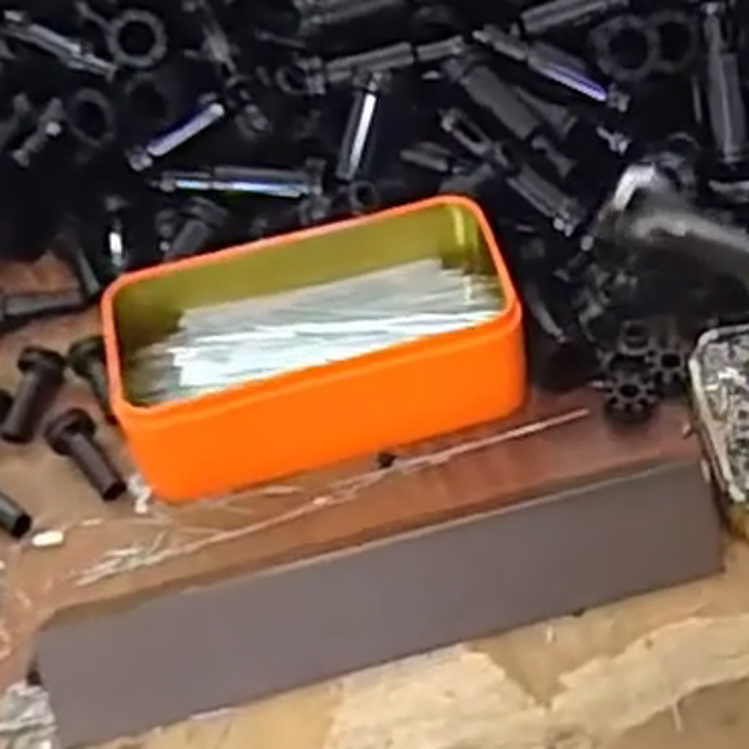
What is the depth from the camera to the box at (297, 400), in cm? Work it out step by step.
Edges: (109, 400), (518, 296)
Actual size across the view ≈ 15.8 cm
Apparent size = √((518 − 109)² + (400 − 296)²) = 422 px
Focal length ≈ 1390 px
Depth = focal length × actual size / apparent size = 1390 × 15.8 / 422 = 52.0 cm
